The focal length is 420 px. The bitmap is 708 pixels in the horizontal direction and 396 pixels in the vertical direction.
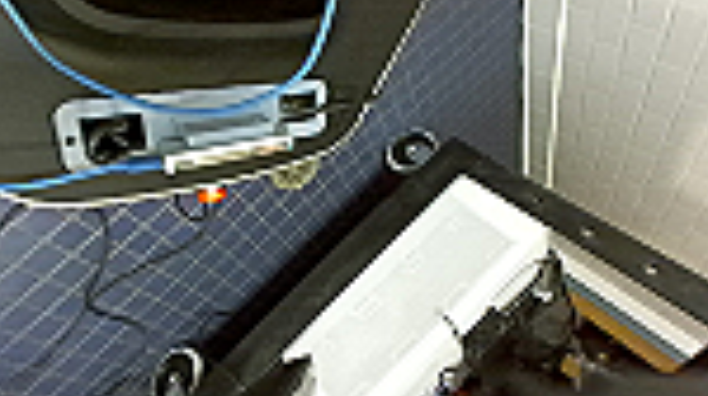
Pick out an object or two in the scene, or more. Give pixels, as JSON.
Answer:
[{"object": "bright blue cable", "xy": [323, 30]}]

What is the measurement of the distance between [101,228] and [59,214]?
0.224 feet

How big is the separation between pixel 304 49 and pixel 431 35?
70.1 centimetres

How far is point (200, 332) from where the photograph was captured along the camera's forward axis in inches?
38.62

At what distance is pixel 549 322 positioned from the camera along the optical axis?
3.188 ft

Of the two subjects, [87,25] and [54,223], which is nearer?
[87,25]

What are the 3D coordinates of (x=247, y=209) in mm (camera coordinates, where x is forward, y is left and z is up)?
(897, 223, -25)

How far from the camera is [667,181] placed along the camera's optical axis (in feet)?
4.007

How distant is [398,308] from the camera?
2.649 feet

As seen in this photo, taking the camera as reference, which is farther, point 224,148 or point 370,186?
point 370,186

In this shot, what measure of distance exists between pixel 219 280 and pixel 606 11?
1099mm

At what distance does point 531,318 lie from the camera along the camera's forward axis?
3.154 ft

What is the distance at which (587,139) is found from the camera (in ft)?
4.442

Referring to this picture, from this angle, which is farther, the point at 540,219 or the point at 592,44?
the point at 592,44

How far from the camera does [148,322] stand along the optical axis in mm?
864

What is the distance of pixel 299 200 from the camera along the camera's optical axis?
3.232 ft

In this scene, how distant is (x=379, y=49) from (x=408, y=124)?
0.678m

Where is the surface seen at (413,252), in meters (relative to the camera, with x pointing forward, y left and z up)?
(0.862, -0.121, -0.111)
